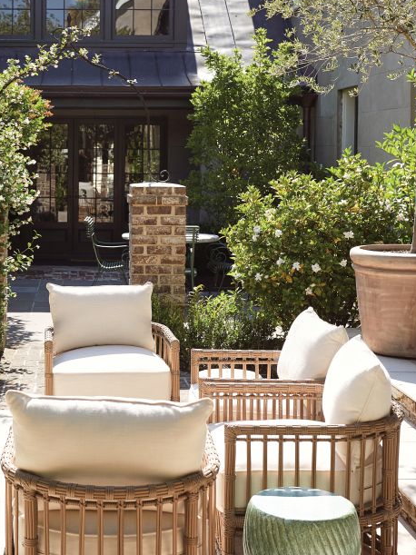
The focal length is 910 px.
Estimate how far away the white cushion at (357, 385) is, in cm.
387.7
